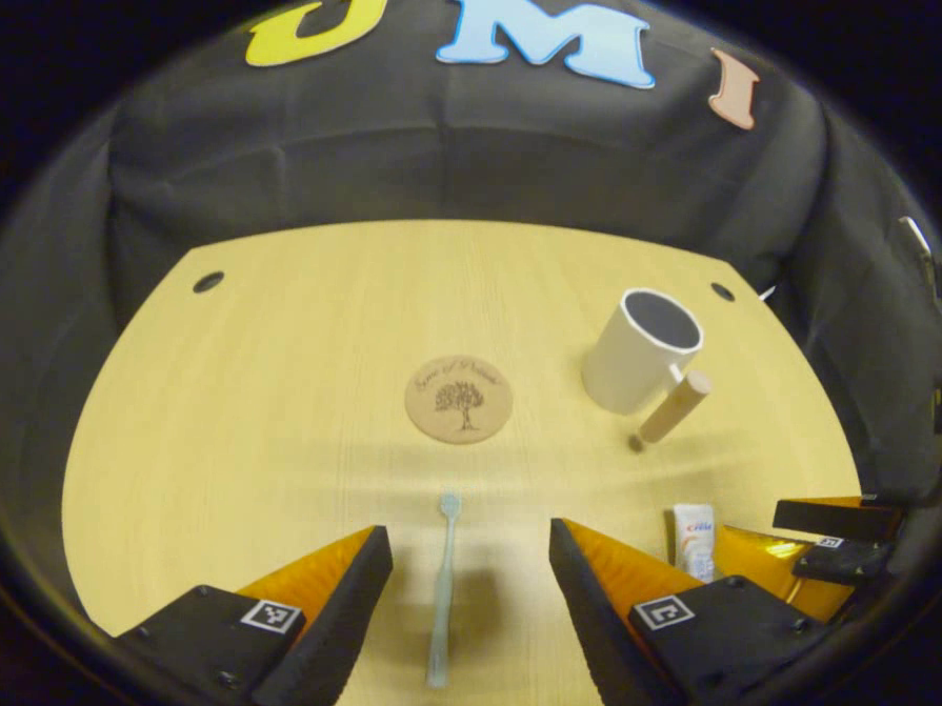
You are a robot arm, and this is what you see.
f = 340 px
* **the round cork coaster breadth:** 100 millimeters
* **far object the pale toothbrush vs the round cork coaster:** the round cork coaster
